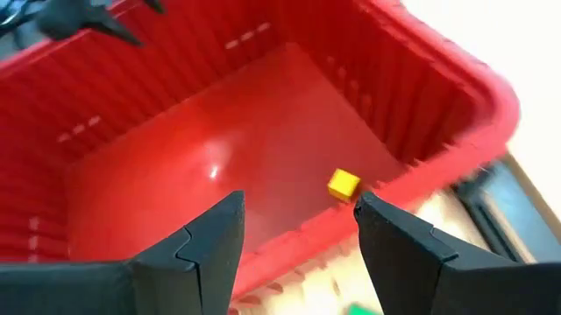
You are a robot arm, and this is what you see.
remaining stroke from fingertips to the small yellow block at pixel [344, 183]: 223 millimeters
the bin at pixel [277, 91] distance along gripper axis: 384 millimeters
the small yellow block at pixel [344, 183] side relative to gripper (left/right): right
